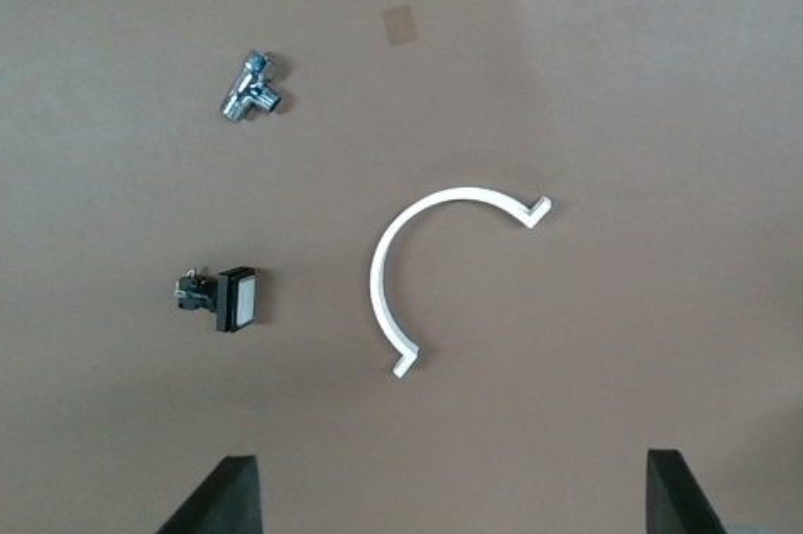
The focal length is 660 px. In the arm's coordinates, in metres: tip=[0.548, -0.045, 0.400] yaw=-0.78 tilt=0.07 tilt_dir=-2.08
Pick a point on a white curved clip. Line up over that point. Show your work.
White curved clip: pixel (479, 195)
Spot straight below the gripper: (477, 220)
Gap right in the picture ≈ 0.003 m
Gap up in the picture ≈ 0.023 m
Picture right, in the arm's axes = (cos(yaw), sin(yaw)) = (cos(-0.78), sin(-0.78)) = (0.711, -0.703)
Picture up, in the arm's axes = (-sin(yaw), cos(yaw)) = (0.703, 0.711)
Move = gap right × picture right + gap up × picture up = 0.003 × (0.711, -0.703) + 0.023 × (0.703, 0.711) = (0.018, 0.014) m
Target = tip + move = (0.548, -0.045) + (0.018, 0.014) = (0.566, -0.031) m
Distance to move = √(0.018² + 0.014²) = 0.023 m
Lined up already (within 0.02 m)? 0.023 ≥ 0.02, so no
